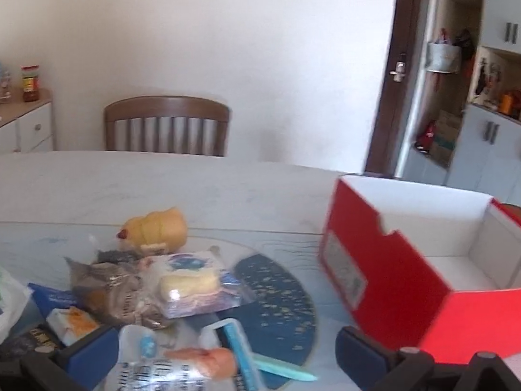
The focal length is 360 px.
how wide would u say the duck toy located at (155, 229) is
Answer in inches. 1.5 inches
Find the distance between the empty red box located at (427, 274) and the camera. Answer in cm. 22.9 centimeters
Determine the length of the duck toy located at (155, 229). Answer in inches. 3.0 inches
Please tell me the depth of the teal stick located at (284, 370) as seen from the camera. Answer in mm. 267 millimeters
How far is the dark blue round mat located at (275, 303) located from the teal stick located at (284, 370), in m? 0.092 meters
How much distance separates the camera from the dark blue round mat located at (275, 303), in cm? 34.8 centimeters
